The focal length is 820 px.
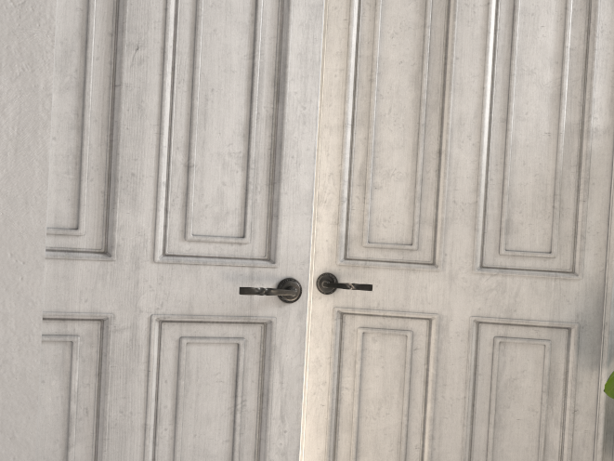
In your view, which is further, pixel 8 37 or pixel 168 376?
pixel 168 376

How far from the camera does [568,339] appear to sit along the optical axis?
2891 mm

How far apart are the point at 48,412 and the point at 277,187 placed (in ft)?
3.11

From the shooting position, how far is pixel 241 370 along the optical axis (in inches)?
100

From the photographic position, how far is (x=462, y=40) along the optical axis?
9.62 feet

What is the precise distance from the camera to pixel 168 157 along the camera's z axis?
2489 millimetres

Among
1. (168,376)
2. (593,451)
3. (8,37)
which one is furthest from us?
(593,451)

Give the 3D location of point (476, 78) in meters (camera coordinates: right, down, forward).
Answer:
(0.60, -0.54, 2.93)

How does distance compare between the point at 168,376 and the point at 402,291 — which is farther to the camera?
the point at 402,291

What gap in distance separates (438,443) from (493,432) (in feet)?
0.66

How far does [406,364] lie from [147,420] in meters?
0.98

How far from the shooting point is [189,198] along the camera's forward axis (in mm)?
2498

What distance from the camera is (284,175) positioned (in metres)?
2.56

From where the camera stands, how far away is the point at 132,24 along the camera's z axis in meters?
2.44

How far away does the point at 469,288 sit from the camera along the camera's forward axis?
2924mm

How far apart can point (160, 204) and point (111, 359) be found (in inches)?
18.8

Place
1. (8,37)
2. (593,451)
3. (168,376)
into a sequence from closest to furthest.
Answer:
(8,37), (168,376), (593,451)

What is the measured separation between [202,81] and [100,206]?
0.48 metres

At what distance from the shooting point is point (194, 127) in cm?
250

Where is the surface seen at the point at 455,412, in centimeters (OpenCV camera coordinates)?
(53, 65, 293)

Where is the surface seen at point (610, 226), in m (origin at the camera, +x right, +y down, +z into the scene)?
(1.06, -0.01, 2.85)

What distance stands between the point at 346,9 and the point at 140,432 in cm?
163

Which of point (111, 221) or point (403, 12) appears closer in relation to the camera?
point (111, 221)
